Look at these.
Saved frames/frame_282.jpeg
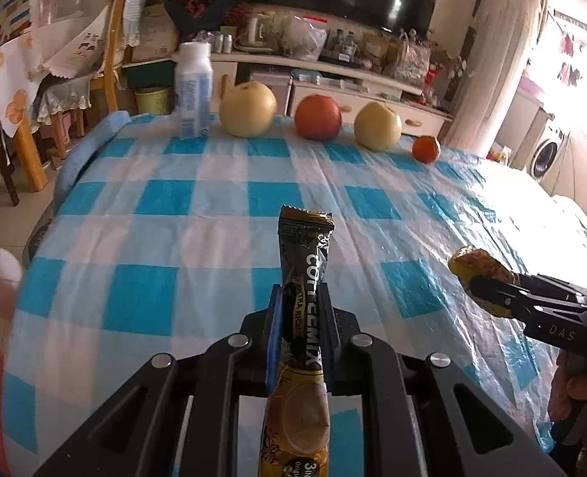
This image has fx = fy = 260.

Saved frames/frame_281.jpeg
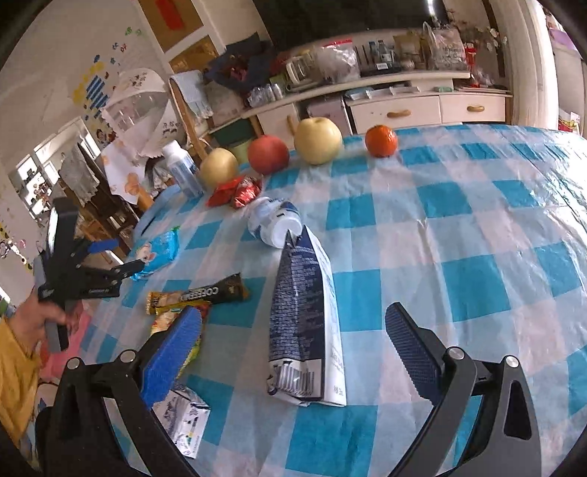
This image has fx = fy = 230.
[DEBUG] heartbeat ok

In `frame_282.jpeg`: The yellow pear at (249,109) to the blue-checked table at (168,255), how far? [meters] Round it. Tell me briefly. Around 0.22 metres, point to point.
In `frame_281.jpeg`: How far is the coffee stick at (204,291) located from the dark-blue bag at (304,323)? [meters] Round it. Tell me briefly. It comes to 0.14 metres.
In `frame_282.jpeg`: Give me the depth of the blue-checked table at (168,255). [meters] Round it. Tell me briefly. Close to 0.18 metres.
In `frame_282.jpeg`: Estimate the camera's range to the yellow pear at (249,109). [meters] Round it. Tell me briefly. Its depth is about 0.30 metres.
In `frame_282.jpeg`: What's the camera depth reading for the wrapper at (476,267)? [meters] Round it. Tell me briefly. The wrapper at (476,267) sits about 0.16 metres away.
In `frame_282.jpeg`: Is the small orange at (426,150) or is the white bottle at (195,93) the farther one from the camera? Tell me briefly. It would be the small orange.
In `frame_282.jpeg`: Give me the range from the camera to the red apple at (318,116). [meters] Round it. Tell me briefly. 0.33 metres, roughly.
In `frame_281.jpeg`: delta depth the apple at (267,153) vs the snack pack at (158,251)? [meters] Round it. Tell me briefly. It's 0.06 metres deeper.
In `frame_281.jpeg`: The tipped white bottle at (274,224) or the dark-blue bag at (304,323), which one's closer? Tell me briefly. The dark-blue bag is closer.
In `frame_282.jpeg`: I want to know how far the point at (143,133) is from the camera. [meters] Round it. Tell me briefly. About 0.31 metres from the camera.
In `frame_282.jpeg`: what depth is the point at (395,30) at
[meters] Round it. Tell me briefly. Somewhere near 1.13 metres.
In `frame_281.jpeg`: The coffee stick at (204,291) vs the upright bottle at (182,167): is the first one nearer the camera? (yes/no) yes
